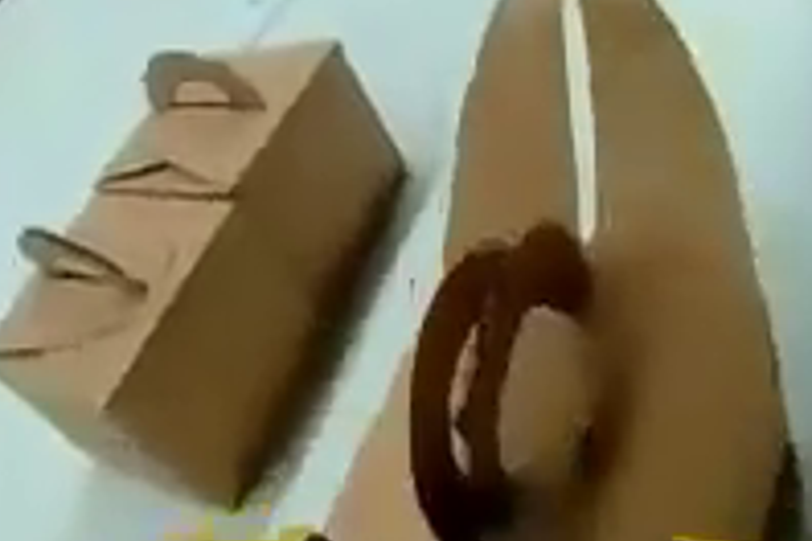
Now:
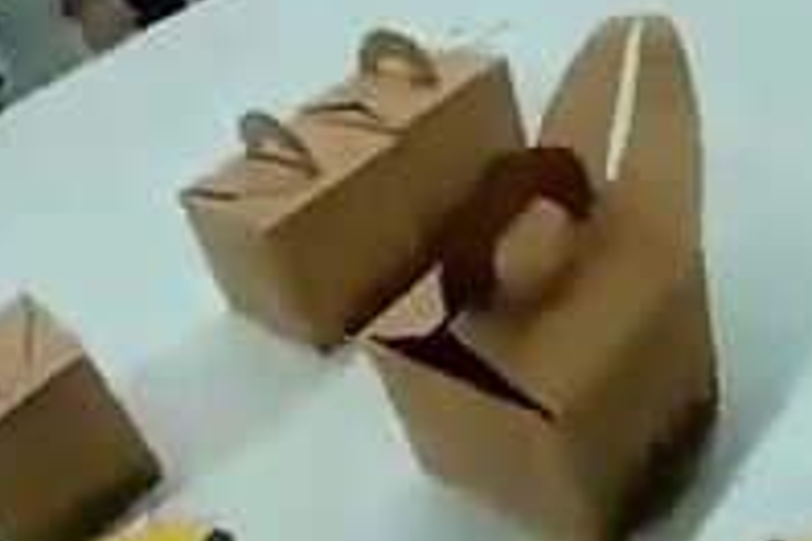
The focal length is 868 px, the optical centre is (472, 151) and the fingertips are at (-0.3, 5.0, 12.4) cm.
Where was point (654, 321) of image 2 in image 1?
[750, 463]
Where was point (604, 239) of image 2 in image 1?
[634, 342]
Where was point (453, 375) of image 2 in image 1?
out of view
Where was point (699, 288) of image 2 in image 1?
[774, 369]
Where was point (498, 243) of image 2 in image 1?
[497, 408]
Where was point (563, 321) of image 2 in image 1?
[626, 495]
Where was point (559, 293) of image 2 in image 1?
[605, 452]
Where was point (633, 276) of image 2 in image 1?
[700, 398]
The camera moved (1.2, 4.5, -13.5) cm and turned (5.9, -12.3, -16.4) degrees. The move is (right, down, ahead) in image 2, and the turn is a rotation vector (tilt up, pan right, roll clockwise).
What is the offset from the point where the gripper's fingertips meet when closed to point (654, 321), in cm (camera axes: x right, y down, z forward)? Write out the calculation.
Match in image 1: (750, 463)
Lens distortion: noticeable, but triangulation still works here
Corrected for the turn = (750, 463) rotated by (-5.9, 12.3, 16.4) degrees = (860, 707)
Parallax in y = 707 - 321 = 386 px
Pixels from centre = 707 - 151 = 556 px
Depth = (focal length * move down - pixels from centre * move ahead) / parallax = (868 * 4.5 - 556 * (-13.5)) / 386 = (3906 - (-7506)) / 386 = 11412 / 386 = 29.6 cm
Right of the camera ≈ 6.3 cm
Down from the camera ≈ 6.0 cm
From the fingertips = (right, down, depth) - fingertips = (6.3, 6.0, 29.6) - (-0.3, 5.0, 12.4) = (6.6, 1.0, 17.2) cm
Is that point where the fingertips would close? no
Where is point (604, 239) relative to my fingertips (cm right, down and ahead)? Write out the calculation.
Match in image 1: (634, 342)
Lens distortion: small
Corrected for the turn = (634, 342) rotated by (-5.9, 12.3, 16.4) degrees = (762, 522)
Parallax in y = 522 - 239 = 283 px
Pixels from centre = 522 - 151 = 371 px
Depth = (focal length * move down - pixels from centre * move ahead) / parallax = (868 * 4.5 - 371 * (-13.5)) / 283 = (3906 - (-5008.5)) / 283 = 8914.5 / 283 = 31.5 cm
Right of the camera = (x - centre x) * depth / focal length = (604 - 472) * 31.5 / 868 = 4.8 cm
Down from the camera = (y - centre y) * depth / focal length = (239 - 151) * 31.5 / 868 = 3.2 cm
From the fingertips = (right, down, depth) - fingertips = (4.8, 3.2, 31.5) - (-0.3, 5.0, 12.4) = (5.1, -1.8, 19.1) cm
Is that point where the fingertips would close? no
